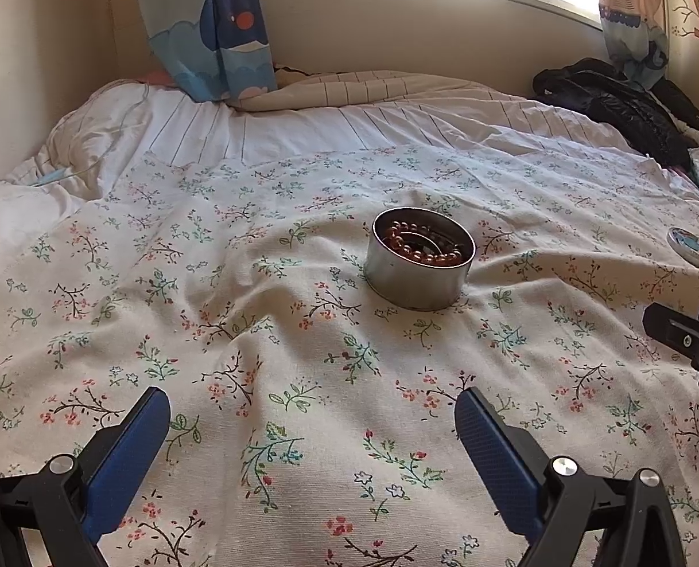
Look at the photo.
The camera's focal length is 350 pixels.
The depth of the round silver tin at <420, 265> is 285 mm.
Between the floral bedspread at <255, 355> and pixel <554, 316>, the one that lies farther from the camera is pixel <554, 316>.
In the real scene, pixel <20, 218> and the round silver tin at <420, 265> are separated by 455 mm, point to point.
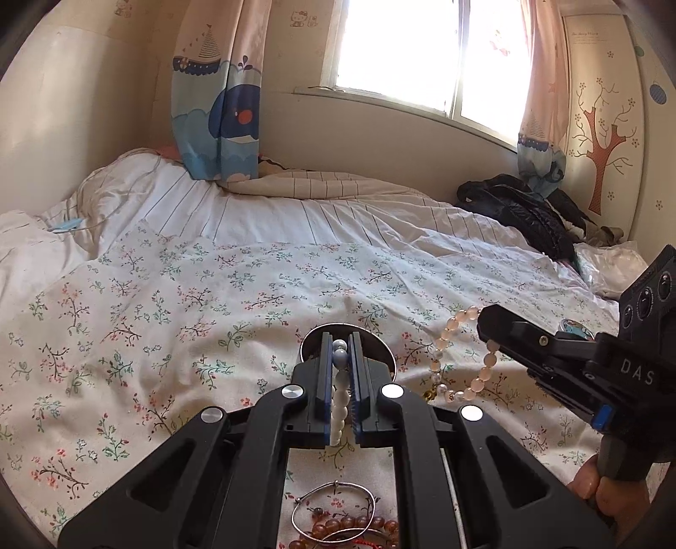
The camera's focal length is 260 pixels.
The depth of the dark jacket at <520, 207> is 801 mm.
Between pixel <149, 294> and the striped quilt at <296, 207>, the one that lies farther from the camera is the striped quilt at <296, 207>.
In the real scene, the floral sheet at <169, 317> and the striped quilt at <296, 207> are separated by 528 mm, point to point.
